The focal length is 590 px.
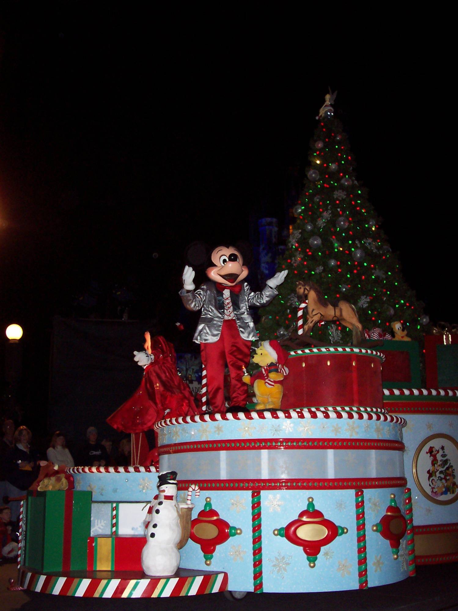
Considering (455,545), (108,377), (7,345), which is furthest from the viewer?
(108,377)

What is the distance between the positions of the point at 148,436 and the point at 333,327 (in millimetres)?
3380

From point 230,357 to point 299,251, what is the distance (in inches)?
168

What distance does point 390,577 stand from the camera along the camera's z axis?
4.70 metres

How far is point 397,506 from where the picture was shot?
4.92 m

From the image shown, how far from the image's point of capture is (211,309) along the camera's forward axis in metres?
5.75

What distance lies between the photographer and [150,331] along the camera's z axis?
32.7ft

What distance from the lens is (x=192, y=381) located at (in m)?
20.4

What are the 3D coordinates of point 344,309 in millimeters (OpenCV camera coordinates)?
(1263, 40, 6465)

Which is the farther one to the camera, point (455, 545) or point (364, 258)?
point (364, 258)

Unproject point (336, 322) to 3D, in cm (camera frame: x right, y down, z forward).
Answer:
(167, 26, 920)

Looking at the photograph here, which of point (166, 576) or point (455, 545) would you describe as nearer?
point (166, 576)

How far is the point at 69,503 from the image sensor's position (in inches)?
184

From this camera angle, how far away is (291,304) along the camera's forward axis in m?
9.39

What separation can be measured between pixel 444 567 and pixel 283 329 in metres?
4.31

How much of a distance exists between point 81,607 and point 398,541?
2.50 m

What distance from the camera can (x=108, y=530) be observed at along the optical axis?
5062 millimetres

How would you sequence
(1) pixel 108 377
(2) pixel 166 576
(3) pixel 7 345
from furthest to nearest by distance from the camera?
(1) pixel 108 377 > (3) pixel 7 345 > (2) pixel 166 576

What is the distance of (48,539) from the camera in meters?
4.57

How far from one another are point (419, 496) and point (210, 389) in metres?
2.46

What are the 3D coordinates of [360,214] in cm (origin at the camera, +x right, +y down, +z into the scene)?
(215, -149, 970)

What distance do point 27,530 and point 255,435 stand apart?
2173 mm

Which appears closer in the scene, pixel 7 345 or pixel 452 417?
pixel 452 417
